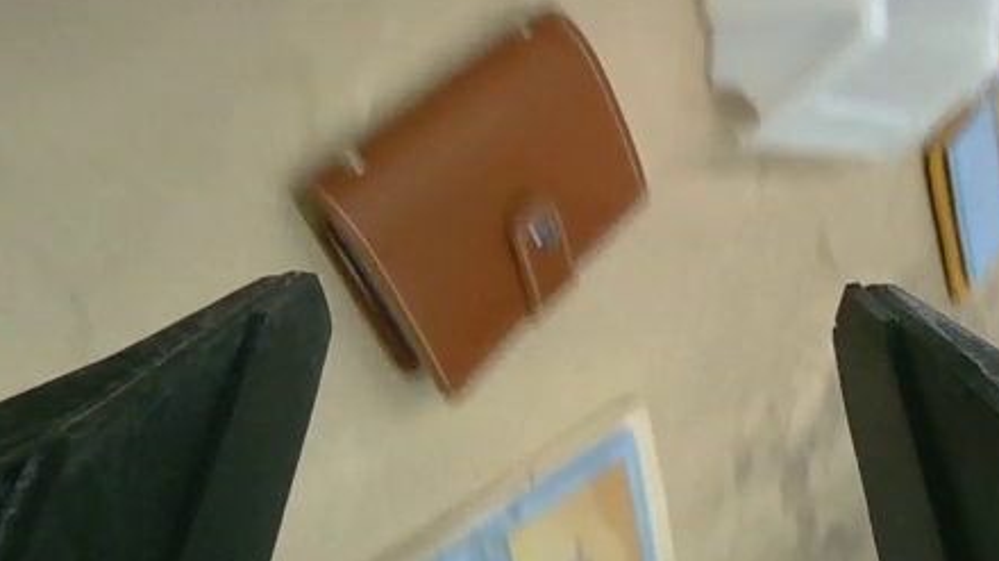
### How far must the end effector move forward until its tips are level with the brown snap wallet at [464, 207]? Use centimeters.
9.4 cm.

### How far across, left or right, is the brown snap wallet at [464, 207] from the jaws? Use centimeters.
4.0 cm left.

